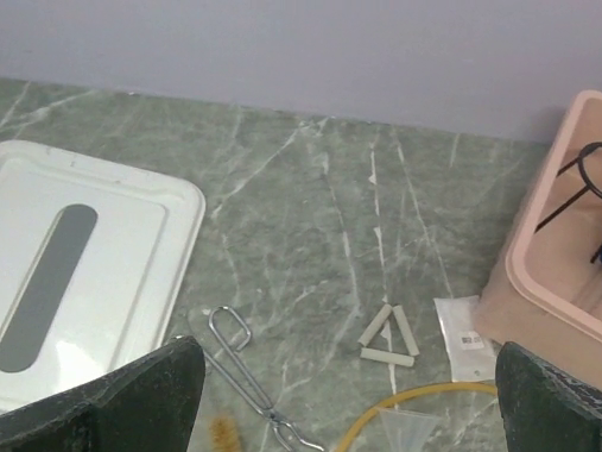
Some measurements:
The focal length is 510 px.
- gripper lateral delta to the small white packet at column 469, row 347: right: 11.2 centimeters
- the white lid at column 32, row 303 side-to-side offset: left: 29.3 centimeters
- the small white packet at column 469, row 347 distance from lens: 55.1 centimeters
